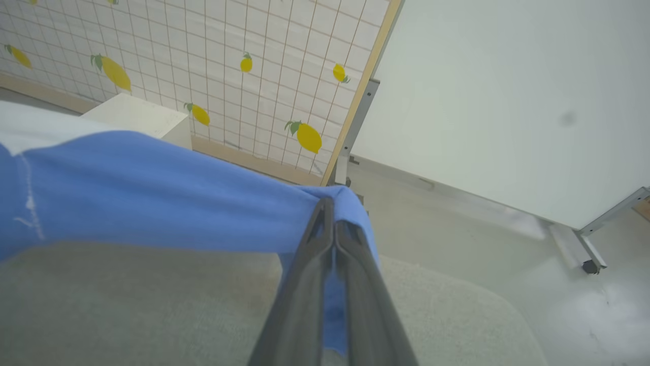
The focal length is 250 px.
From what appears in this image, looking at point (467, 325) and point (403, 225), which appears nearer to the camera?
point (467, 325)

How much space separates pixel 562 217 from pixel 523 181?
0.30 m

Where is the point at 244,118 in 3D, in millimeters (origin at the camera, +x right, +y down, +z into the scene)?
(-238, -188, 737)

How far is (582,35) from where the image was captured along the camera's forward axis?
0.62 meters

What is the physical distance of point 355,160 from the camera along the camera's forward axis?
1.06m

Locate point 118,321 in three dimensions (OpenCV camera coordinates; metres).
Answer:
(-0.171, 0.115, 0.200)

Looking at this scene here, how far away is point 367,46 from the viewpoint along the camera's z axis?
1.862ft

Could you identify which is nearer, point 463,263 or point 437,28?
point 437,28

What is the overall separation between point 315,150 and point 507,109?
0.62m

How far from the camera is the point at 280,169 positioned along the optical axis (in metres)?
0.85

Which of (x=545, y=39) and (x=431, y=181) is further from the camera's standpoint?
(x=431, y=181)

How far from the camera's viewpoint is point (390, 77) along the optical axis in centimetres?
77.6

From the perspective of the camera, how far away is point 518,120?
31.71 inches

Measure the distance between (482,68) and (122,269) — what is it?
2.996ft

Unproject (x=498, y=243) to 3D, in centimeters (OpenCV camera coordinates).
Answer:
(69.4, 24.4, 99.3)

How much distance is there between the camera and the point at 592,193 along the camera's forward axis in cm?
94.2

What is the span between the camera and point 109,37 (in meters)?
0.63

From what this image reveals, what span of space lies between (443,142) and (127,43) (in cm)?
100.4

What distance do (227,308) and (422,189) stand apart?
100.7cm

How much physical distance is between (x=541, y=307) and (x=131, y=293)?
1.13 metres

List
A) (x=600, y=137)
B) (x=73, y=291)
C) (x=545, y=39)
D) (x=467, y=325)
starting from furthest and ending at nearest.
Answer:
(x=600, y=137), (x=545, y=39), (x=467, y=325), (x=73, y=291)

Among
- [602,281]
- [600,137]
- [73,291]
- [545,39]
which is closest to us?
[73,291]

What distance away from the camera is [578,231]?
3.529ft
